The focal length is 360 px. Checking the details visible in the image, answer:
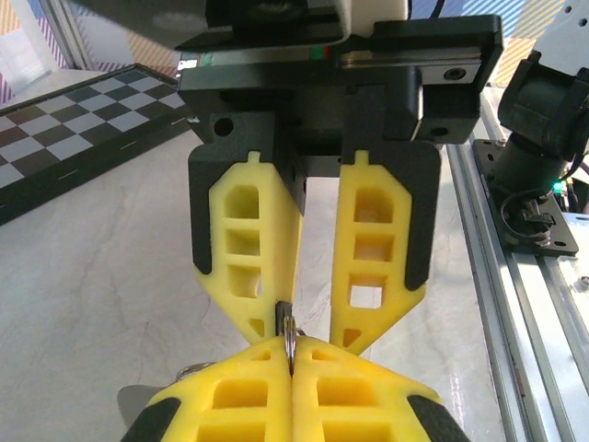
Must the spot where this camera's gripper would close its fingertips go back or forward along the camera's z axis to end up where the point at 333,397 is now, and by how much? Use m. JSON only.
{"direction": "back", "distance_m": 0.019}

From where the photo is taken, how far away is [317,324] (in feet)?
0.997

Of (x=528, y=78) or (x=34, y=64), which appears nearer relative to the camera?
(x=528, y=78)

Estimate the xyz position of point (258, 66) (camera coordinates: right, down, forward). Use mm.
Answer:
(-9, -44, 103)

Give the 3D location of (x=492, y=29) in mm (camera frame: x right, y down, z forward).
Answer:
(52, -50, 92)

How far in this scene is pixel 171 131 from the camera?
0.500m

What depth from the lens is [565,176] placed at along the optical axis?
0.346m

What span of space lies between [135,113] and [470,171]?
0.442 metres

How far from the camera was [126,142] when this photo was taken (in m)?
0.455

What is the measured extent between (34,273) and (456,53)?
0.391m

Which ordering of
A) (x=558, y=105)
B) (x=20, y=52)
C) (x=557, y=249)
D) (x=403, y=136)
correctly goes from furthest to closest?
(x=20, y=52) → (x=557, y=249) → (x=558, y=105) → (x=403, y=136)

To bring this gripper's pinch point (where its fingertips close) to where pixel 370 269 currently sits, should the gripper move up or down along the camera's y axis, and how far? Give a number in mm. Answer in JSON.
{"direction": "up", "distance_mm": 22}

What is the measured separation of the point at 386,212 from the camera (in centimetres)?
10.1

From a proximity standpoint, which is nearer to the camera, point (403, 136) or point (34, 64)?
point (403, 136)

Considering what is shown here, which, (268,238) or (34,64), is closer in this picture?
(268,238)

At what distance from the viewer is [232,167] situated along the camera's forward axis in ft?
0.342

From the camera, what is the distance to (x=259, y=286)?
113mm

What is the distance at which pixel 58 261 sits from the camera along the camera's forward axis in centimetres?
35.3

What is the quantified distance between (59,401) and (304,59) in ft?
0.961

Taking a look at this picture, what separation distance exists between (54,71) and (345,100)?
81.9 cm

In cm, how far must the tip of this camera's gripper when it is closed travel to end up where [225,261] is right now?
3.4

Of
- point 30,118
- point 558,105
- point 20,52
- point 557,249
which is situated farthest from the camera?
point 20,52

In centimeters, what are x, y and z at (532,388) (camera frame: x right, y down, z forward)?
(18.1, 12.4, 26.6)

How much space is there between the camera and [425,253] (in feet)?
0.314

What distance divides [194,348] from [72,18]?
28.61 inches

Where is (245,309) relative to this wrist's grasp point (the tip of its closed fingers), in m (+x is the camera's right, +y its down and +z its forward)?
(-0.014, -0.009, 0.015)

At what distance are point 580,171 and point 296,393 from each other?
0.537 m
